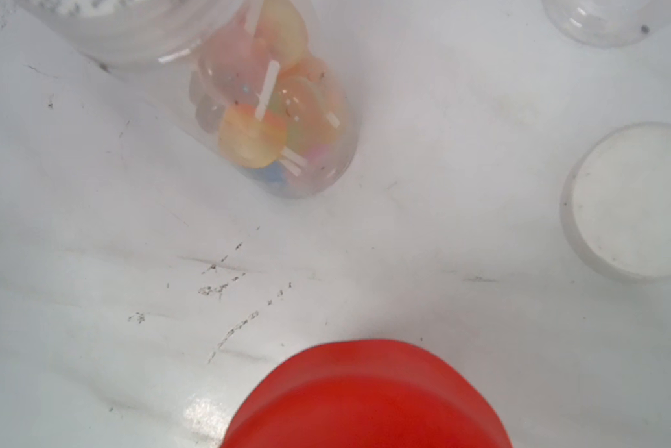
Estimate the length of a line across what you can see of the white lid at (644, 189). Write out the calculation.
Real size ≈ 5.4 cm
Edge pixels: (632, 126), (662, 278)
Size in pixels = sqrt((662 - 632)^2 + (278 - 126)^2) = 155 px
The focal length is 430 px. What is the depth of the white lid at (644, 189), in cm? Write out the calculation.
Distance = focal length * real size / size in pixels = 430 * 5.4 / 155 = 15.0 cm
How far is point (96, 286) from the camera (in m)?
0.20
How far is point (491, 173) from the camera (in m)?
0.18
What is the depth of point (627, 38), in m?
0.18
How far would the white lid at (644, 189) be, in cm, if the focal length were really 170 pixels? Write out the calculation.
Distance = focal length * real size / size in pixels = 170 * 5.4 / 155 = 5.9 cm
